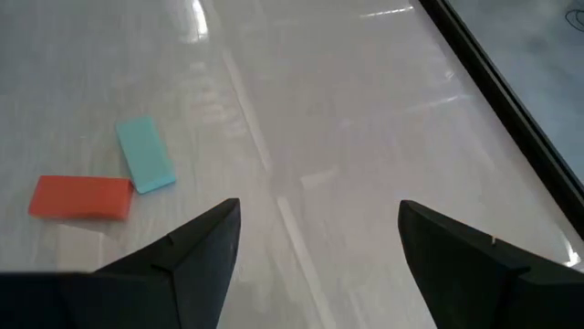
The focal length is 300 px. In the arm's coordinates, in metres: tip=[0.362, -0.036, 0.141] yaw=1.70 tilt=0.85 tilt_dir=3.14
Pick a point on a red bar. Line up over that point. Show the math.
Red bar: at (81, 197)
Going straight down, the gripper lands at: (277, 269)
Error right in the picture ~ -0.151 m
Error up in the picture ~ 0.044 m
Picture right, in the arm's axes = (cos(yaw), sin(yaw)) = (cos(1.70), sin(1.70)) = (-0.129, 0.992)
Picture up, in the arm's axes = (-sin(yaw), cos(yaw)) = (-0.992, -0.129)
Move = error right * picture right + error up * picture up = -0.151 * (-0.129, 0.992) + 0.044 * (-0.992, -0.129) = (-0.024, -0.155) m
New position = tip + move = (0.362, -0.036) + (-0.024, -0.155) = (0.338, -0.191) m
Distance to move = sqrt((-0.024)**2 + (-0.155)**2) = 0.157 m
Lined up before the move (within 0.02 m)? 0.157 >= 0.02, so no
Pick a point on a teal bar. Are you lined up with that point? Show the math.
Teal bar: at (146, 153)
Going straight down, the gripper lands at: (277, 269)
Error right in the picture ~ -0.112 m
Error up in the picture ~ 0.084 m
Picture right, in the arm's axes = (cos(yaw), sin(yaw)) = (cos(1.70), sin(1.70)) = (-0.129, 0.992)
Picture up, in the arm's axes = (-sin(yaw), cos(yaw)) = (-0.992, -0.129)
Move = error right * picture right + error up * picture up = -0.112 * (-0.129, 0.992) + 0.084 * (-0.992, -0.129) = (-0.069, -0.122) m
New position = tip + move = (0.362, -0.036) + (-0.069, -0.122) = (0.293, -0.158) m
Distance to move = sqrt((-0.069)**2 + (-0.122)**2) = 0.140 m
Lined up (within 0.02 m)? 0.140 >= 0.02, so no
